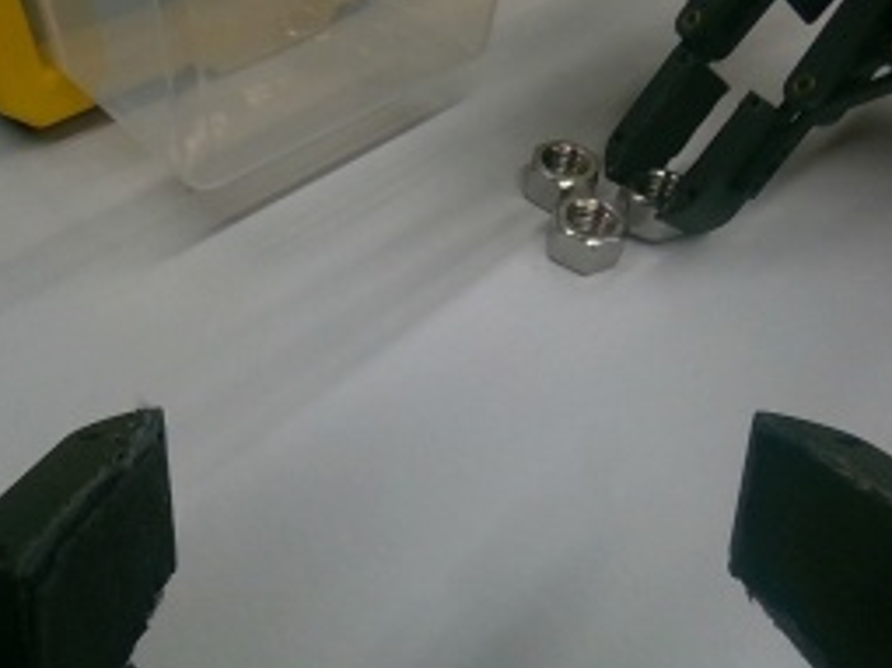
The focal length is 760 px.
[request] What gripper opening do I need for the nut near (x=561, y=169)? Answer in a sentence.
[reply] In reality, the nut near (x=561, y=169) is 2.0 centimetres wide.
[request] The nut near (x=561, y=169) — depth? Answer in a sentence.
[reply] The estimated depth of the nut near (x=561, y=169) from the camera is 24.5 centimetres.
